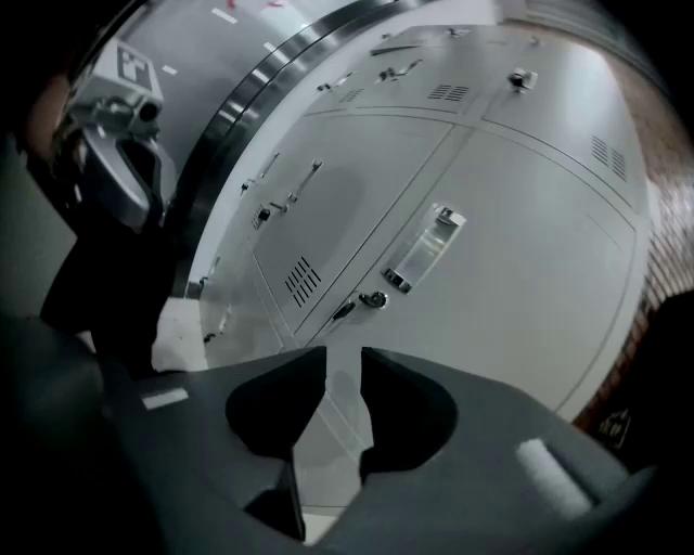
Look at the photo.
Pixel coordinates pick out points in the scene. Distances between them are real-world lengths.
**What's the as-the-crow-flies distance from the spot at pixel (x=453, y=339) to the spot at pixel (x=209, y=274)? Roughly is fine. Tell me briefly.**
Estimated: 34 in.

**From where this photo was taken, how far away is the spot at pixel (x=397, y=291)? Roughly is fine. Tell me briefly.**
Roughly 7 in.

**Check: the spot at pixel (x=400, y=216) nearer than 6 in to camera? Yes or no?**
No

**the spot at pixel (x=209, y=274) vs the spot at pixel (x=395, y=285), which is further away
Answer in a sentence.**
The farther one is the spot at pixel (x=209, y=274).

**The spot at pixel (x=221, y=222) further away than the spot at pixel (x=352, y=402)? Yes or no?**
Yes

**What's the range from the camera to the spot at pixel (x=453, y=339)? Roughly is fine. Tell me briefly.**
6 in from the camera.

